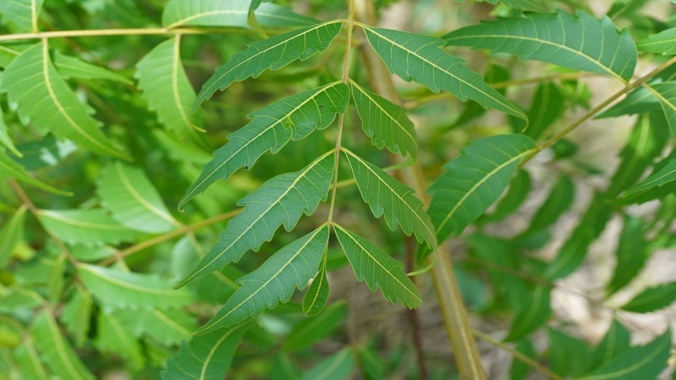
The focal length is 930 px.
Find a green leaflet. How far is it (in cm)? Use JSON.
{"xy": [557, 41], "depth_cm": 32.7}
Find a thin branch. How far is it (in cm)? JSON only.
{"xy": [169, 237], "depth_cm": 40.9}
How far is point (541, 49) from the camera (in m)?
0.327
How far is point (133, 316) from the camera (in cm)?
40.2
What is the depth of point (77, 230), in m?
0.405
